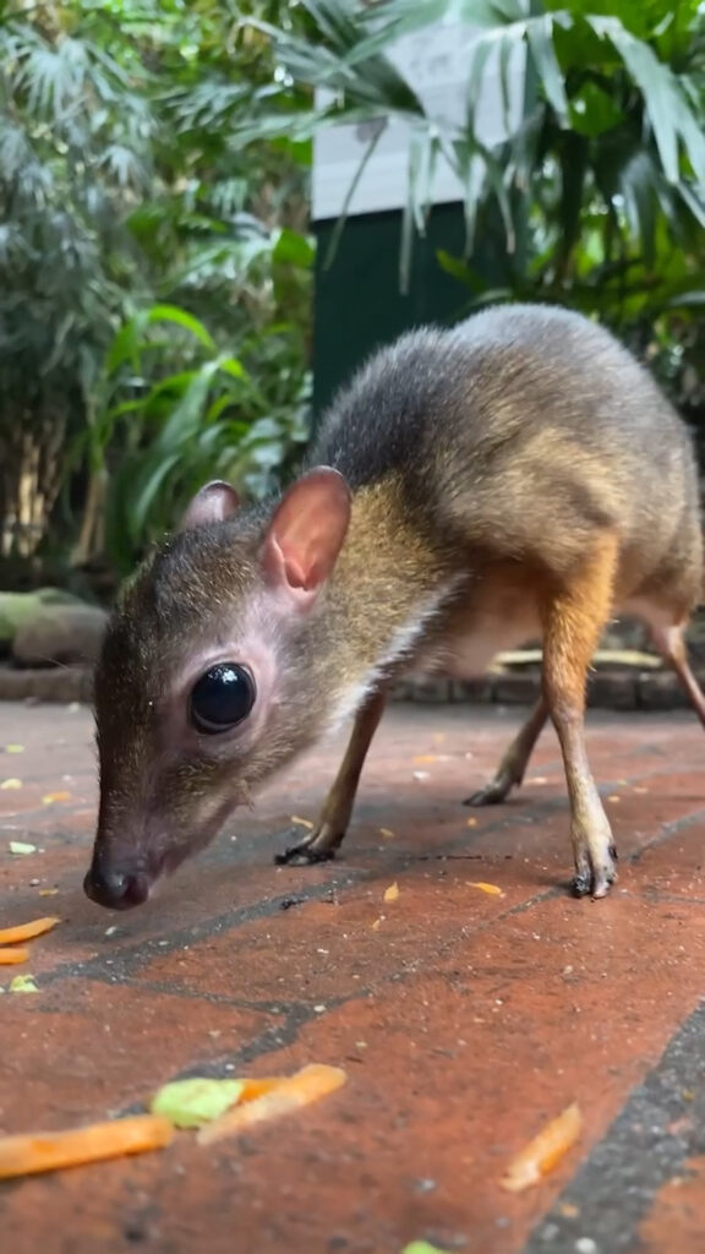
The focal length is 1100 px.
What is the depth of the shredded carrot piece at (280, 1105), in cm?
16.1
